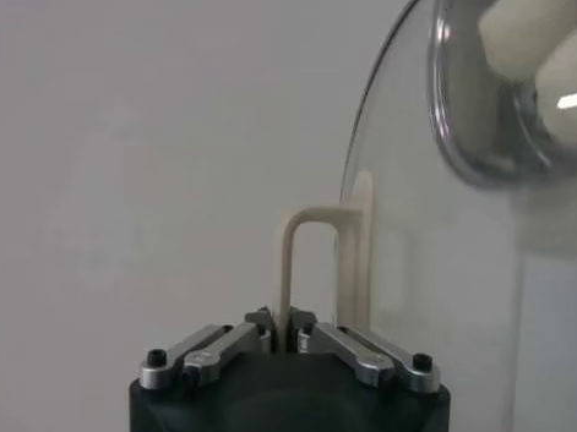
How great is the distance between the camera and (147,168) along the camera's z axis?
0.553 meters

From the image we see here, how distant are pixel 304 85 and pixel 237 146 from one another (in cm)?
12.5

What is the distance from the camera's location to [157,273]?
1.865ft

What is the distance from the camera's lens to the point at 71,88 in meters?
0.536

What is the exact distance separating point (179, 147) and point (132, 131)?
6.7cm

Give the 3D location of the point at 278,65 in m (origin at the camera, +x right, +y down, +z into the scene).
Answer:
(-0.014, -0.207, 0.559)

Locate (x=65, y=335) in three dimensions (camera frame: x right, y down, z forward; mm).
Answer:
(-323, 173, 559)

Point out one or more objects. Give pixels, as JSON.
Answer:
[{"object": "cover", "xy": [420, 295]}]

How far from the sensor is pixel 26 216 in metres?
0.535

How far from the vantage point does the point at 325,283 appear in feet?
1.869

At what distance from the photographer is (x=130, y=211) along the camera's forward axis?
1.824 feet

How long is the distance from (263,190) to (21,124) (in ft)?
1.138

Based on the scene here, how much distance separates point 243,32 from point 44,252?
1.344ft

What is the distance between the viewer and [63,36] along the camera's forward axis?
0.528m

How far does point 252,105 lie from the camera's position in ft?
1.838
